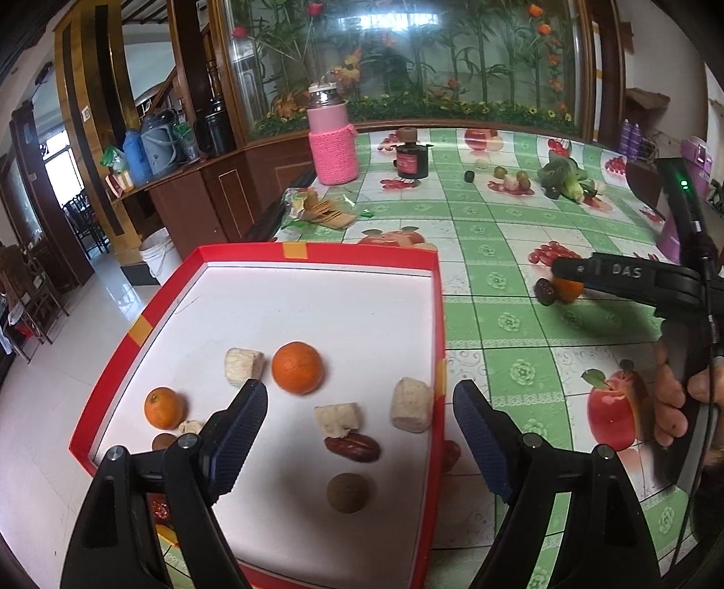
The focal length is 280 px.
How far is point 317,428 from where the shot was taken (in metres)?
0.16

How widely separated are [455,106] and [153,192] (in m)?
1.60

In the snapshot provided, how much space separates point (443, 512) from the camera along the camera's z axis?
11.6 centimetres

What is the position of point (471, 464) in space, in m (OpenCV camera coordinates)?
(0.064, 0.098, 0.134)

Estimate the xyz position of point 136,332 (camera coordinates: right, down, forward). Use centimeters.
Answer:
(-20.5, 3.2, 19.6)

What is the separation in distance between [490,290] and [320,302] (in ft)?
0.50

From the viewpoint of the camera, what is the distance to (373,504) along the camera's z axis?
12.1 cm

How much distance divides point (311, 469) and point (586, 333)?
0.24m

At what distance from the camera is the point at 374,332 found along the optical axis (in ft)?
0.69

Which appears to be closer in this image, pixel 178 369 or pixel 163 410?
pixel 163 410

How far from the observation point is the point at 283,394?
0.17 metres

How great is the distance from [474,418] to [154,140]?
5.298 ft

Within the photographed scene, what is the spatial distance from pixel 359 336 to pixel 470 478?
12.7 centimetres

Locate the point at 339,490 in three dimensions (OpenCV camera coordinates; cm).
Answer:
(-1.1, 9.5, 11.4)

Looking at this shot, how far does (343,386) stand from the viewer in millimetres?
178

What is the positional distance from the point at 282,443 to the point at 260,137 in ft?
4.73

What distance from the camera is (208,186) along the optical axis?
118.4cm

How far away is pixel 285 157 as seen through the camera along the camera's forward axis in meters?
1.22

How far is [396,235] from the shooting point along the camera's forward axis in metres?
0.32

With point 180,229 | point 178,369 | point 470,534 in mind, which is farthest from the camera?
point 180,229

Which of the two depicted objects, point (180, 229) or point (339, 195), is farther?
point (180, 229)

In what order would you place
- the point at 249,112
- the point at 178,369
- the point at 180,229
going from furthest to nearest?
the point at 180,229, the point at 249,112, the point at 178,369

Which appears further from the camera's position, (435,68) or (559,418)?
(435,68)
